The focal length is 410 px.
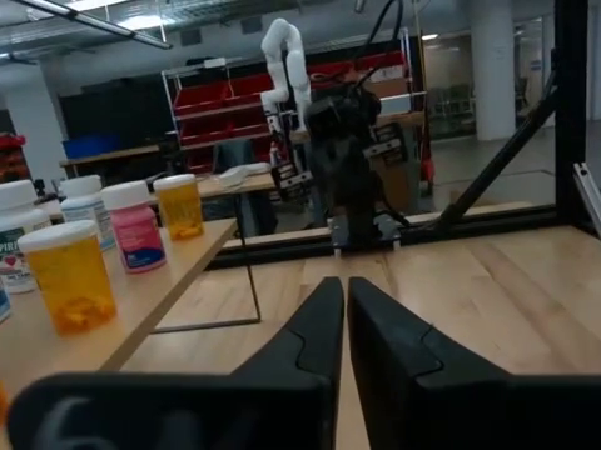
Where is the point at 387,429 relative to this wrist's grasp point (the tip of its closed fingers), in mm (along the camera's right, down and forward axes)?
(2, 18, -36)

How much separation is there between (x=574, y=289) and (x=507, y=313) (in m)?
0.102

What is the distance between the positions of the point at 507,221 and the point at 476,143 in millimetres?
5127

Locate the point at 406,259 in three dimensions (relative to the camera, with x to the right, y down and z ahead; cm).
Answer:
(17.7, 5.7, 67.1)

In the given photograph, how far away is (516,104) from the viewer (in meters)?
5.221

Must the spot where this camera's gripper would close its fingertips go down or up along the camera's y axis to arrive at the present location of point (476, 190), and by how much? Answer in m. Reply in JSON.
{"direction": "up", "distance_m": 0.080}

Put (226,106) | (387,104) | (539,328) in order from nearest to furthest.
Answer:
(539,328) < (387,104) < (226,106)

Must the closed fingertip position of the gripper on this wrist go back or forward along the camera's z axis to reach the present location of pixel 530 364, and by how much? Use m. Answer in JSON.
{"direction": "forward", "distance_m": 0.267}

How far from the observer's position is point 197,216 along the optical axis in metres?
0.453

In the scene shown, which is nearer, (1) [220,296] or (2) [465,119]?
(1) [220,296]

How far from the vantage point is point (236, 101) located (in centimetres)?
359.6

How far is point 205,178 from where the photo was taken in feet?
8.747

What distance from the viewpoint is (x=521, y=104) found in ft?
17.142

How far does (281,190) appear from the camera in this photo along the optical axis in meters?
0.574

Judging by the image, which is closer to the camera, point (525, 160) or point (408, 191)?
point (408, 191)

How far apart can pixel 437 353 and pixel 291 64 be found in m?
2.223

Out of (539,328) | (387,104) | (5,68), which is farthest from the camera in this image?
(5,68)

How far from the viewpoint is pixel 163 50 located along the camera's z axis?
193.33 inches

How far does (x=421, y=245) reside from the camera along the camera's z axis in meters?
0.721

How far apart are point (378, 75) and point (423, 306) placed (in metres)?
2.770

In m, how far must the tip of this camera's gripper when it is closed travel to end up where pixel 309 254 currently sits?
0.656

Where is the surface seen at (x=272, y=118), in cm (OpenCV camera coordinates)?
(-16.0, -61.6, 234.4)

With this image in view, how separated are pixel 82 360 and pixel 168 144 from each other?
363.4cm

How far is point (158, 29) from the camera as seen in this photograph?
4.902 m

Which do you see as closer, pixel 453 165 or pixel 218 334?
pixel 218 334

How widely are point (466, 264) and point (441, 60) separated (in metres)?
5.245

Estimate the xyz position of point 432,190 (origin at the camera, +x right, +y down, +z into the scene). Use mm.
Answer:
(1386, -361, 4207)
